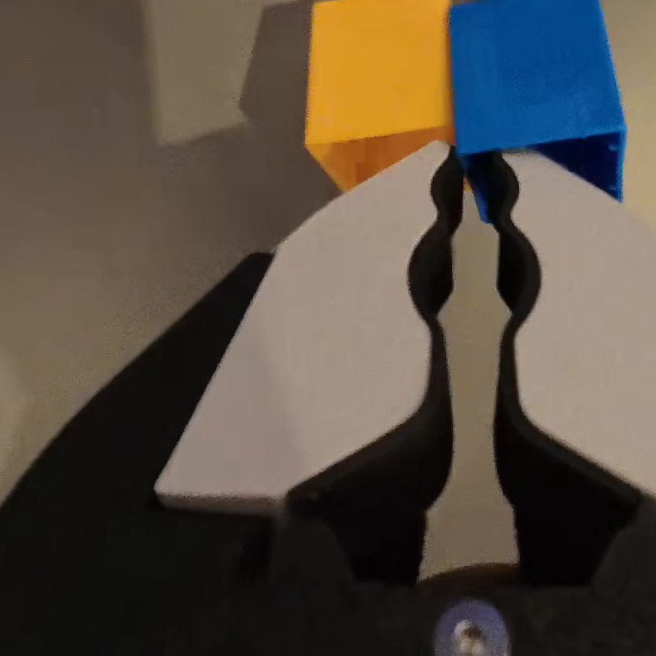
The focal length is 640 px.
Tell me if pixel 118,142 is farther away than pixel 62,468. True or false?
True
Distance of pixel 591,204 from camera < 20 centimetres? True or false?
True
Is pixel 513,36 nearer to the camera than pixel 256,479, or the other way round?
Pixel 256,479
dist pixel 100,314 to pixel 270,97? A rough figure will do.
About 8 centimetres
